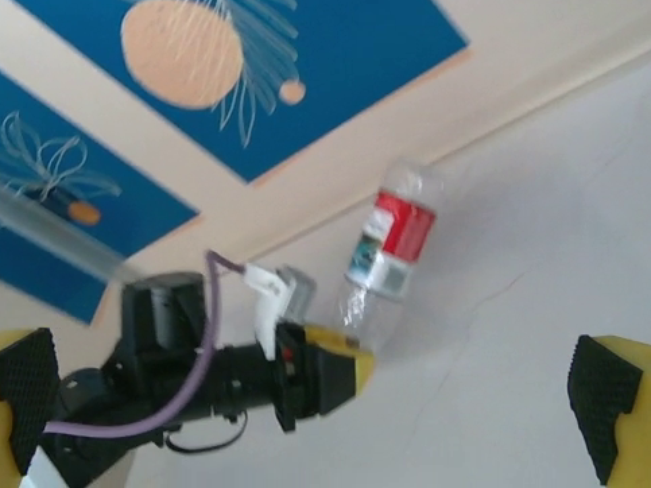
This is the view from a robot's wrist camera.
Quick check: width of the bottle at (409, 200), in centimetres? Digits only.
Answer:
5.7
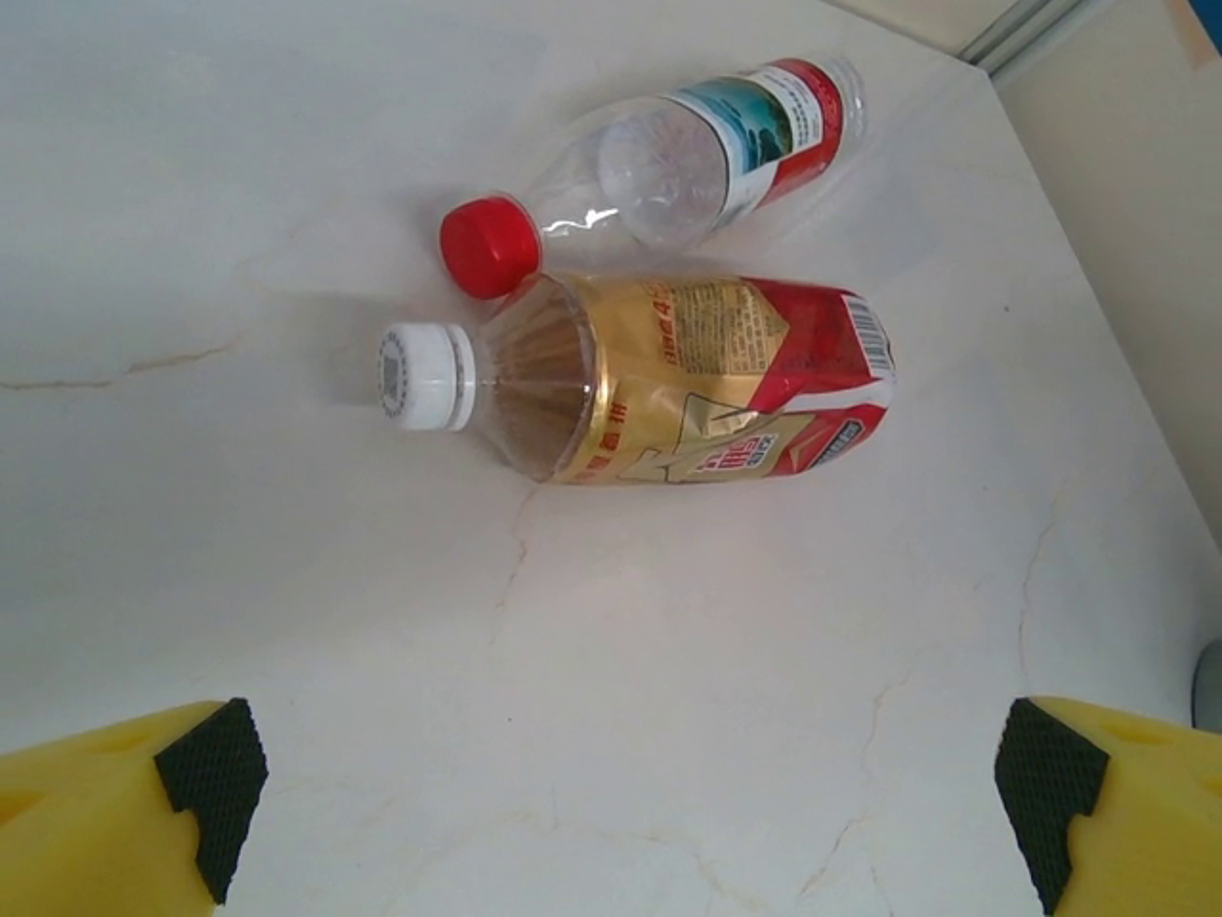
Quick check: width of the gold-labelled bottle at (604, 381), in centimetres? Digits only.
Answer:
6.3
